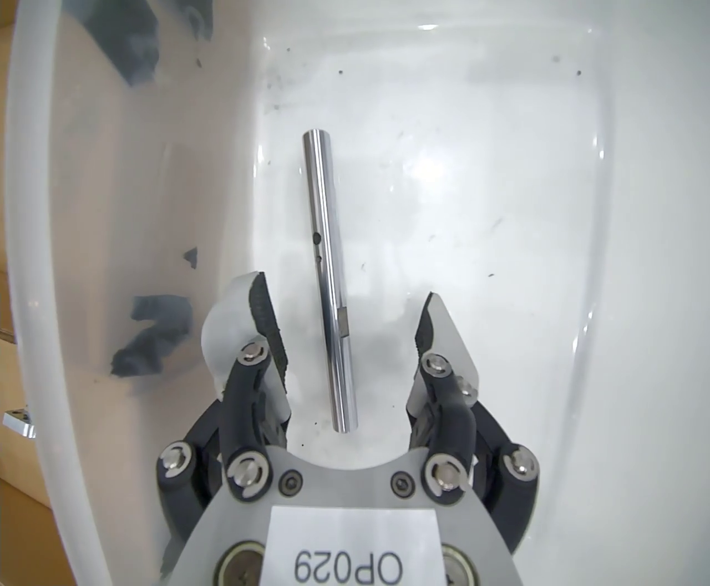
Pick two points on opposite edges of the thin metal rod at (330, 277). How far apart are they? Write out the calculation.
Real span ≈ 16.4 cm
Opposite edges: (314, 129), (347, 432)
Apparent span = √((347 − 314)² + (432 − 129)²) = 305 px
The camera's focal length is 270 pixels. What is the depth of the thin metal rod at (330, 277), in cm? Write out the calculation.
Depth = focal length × real span ÷ apparent span = 270 × 16.4 ÷ 305 = 14.5 cm
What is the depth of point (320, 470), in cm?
6.0
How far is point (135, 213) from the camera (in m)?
0.084
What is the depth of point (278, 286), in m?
0.149
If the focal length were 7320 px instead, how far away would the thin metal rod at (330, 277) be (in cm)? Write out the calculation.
Depth = focal length × real span ÷ apparent span = 7320 × 16.4 ÷ 305 = 393.6 cm
